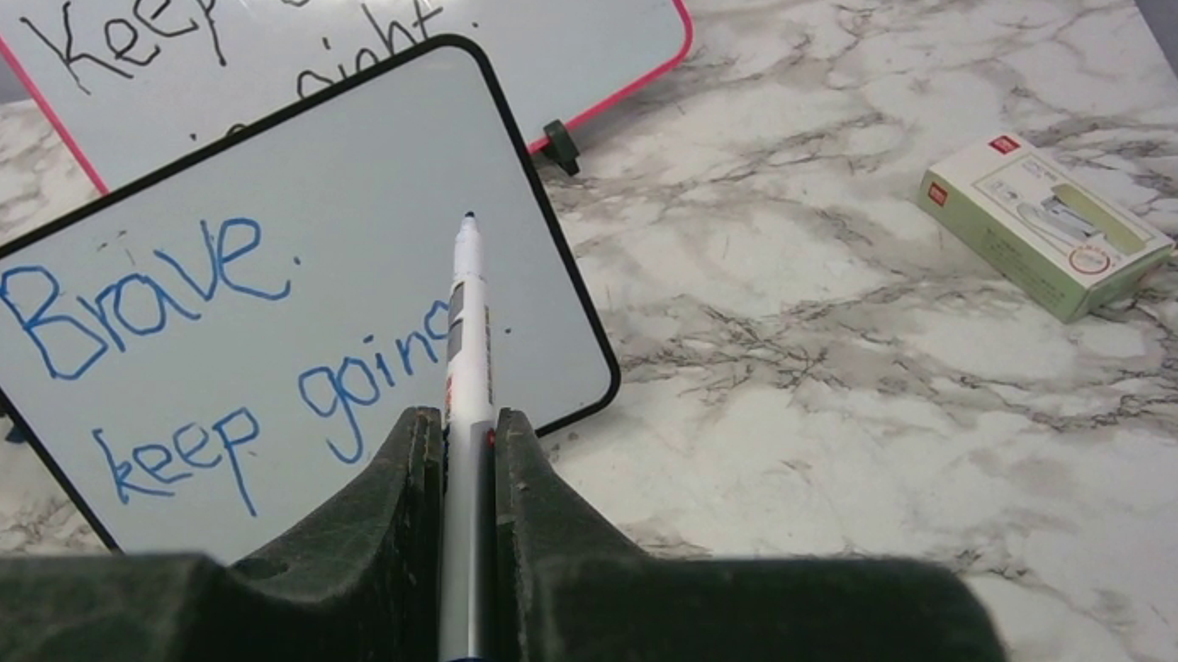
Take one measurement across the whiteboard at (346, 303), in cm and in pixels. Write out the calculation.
Physical size ≈ 29.5 cm
Opposite edges: (37, 450), (551, 207)
Size in pixels = √((551 - 37)² + (450 - 207)²) = 569 px
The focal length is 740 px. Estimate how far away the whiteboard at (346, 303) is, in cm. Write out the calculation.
Distance from the camera = focal length · physical size / size in pixels = 740 · 29.5 / 569 = 38.4 cm
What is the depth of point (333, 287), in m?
0.37
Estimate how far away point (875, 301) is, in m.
0.43
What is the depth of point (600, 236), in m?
0.51
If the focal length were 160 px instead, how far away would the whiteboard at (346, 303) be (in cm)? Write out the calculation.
Distance from the camera = focal length · physical size / size in pixels = 160 · 29.5 / 569 = 8.3 cm
